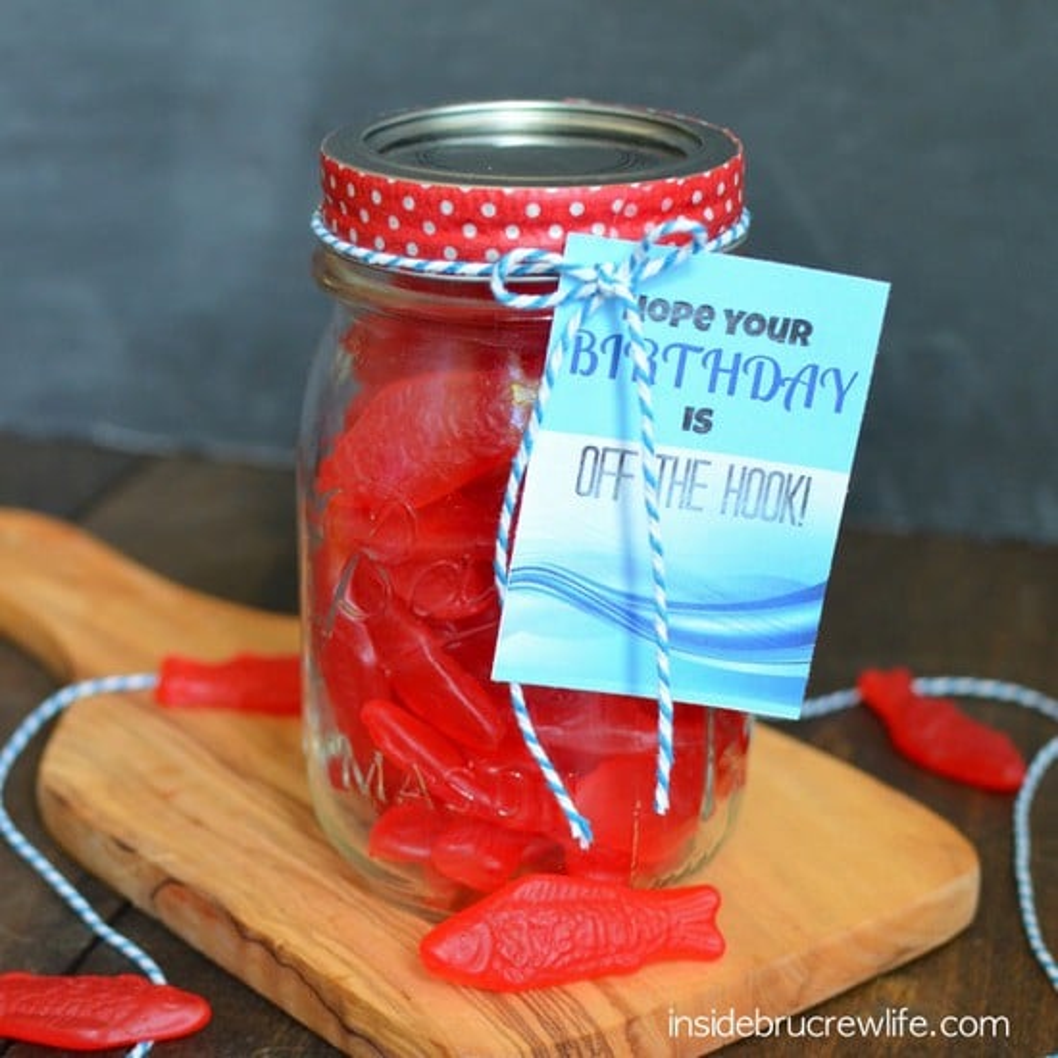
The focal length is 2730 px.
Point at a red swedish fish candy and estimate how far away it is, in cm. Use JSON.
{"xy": [570, 932], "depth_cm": 46.7}
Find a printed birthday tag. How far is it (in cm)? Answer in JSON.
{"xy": [712, 485], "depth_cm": 45.6}
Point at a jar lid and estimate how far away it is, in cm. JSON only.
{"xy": [522, 177], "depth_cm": 44.7}
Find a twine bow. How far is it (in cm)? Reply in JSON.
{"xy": [589, 299], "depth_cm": 44.4}
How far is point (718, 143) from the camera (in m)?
0.47
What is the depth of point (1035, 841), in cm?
53.9
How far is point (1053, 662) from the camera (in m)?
0.62
